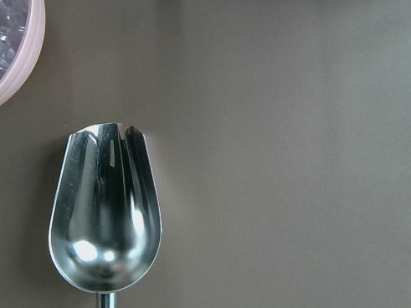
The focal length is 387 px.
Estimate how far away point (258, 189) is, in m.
0.362
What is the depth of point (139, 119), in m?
0.372
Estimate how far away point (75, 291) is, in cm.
37.2
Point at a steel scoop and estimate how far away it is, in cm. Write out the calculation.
Pixel: (107, 204)
Endpoints: (95, 295), (121, 124)
Size in pixels = √((121 − 95)² + (295 − 124)²) = 173 px
Physical size ≈ 15.1 cm
Distance from the camera = focal length × physical size ÷ size in pixels = 387 × 15.1 ÷ 173 = 33.8 cm
